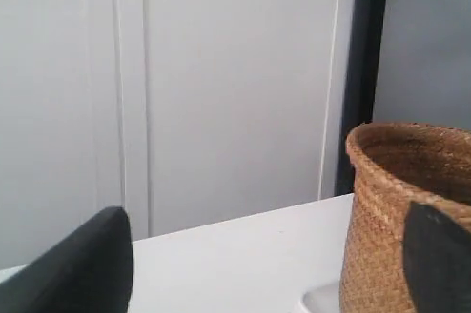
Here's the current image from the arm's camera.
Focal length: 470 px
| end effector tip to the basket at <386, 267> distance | 359 mm |
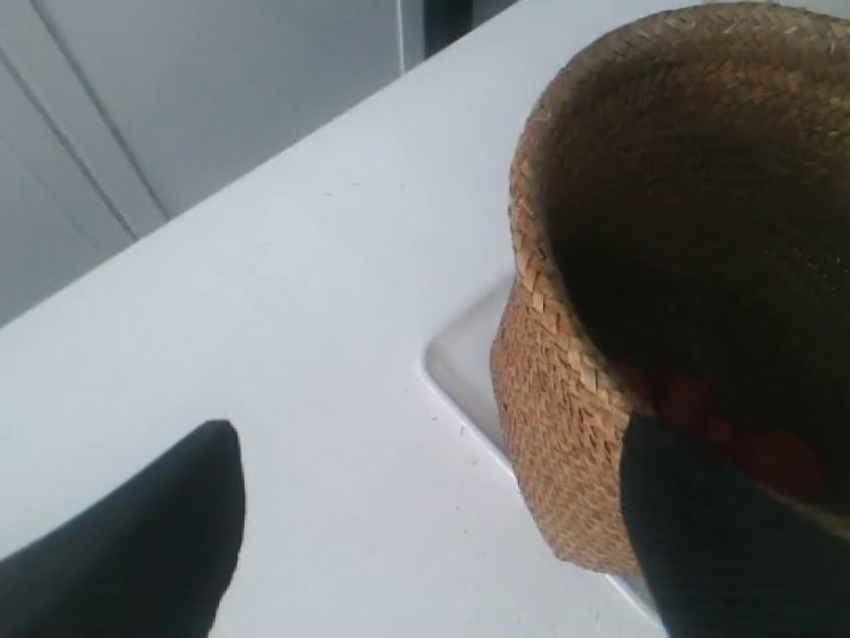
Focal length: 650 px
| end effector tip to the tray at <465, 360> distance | 384 mm |
